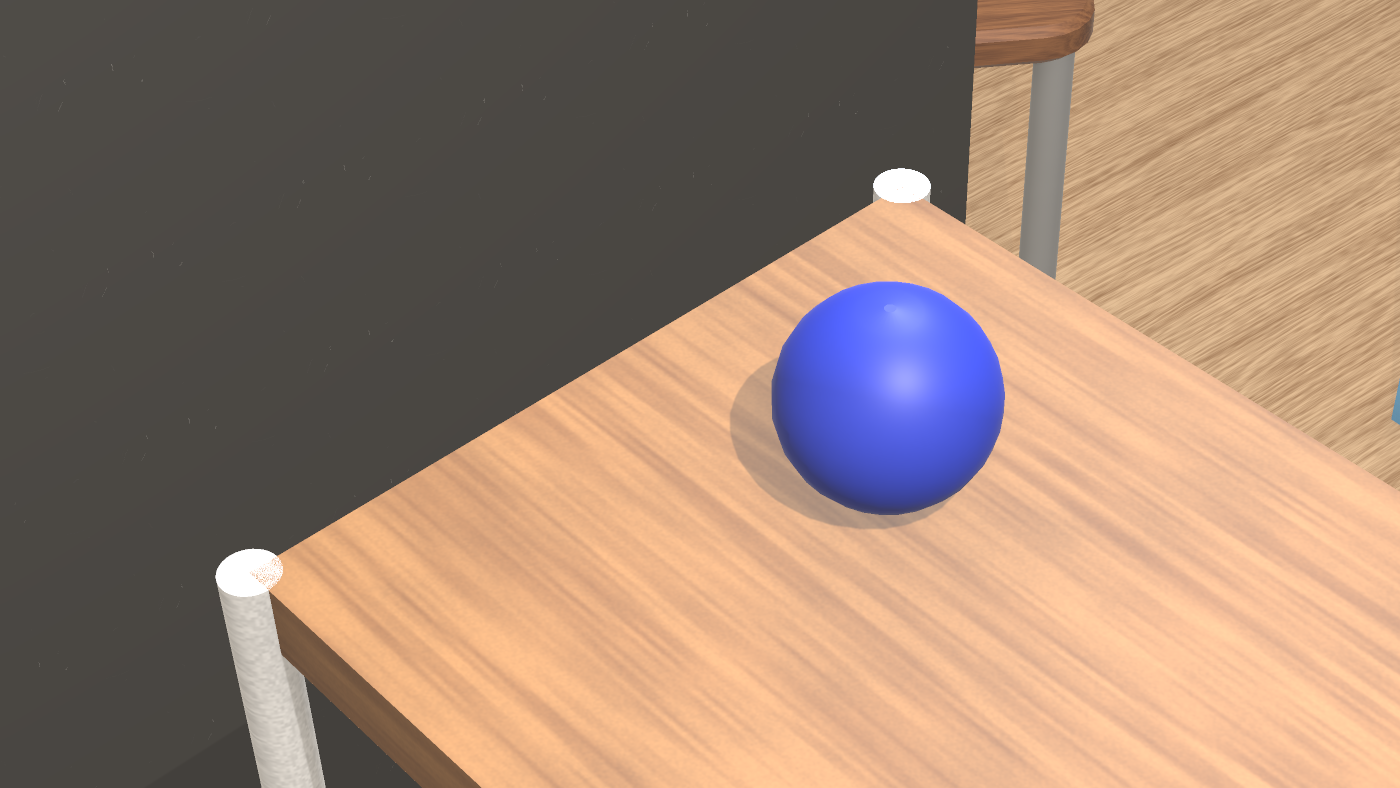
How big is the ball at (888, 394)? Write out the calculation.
Real size ≈ 3.9 cm
Endpoints: (888, 281), (888, 514)
Size in the image = 514 - 281 = 233 px
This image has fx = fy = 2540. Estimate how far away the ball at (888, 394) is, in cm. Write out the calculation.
Distance from the camera = focal length · real size / size in the image = 2540 · 3.9 / 233 = 42.5 cm
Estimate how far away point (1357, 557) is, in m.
0.430
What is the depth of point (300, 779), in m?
0.464
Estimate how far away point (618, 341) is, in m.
0.775
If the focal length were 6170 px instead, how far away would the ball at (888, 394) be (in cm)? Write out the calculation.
Distance from the camera = focal length · real size / size in the image = 6170 · 3.9 / 233 = 103.3 cm
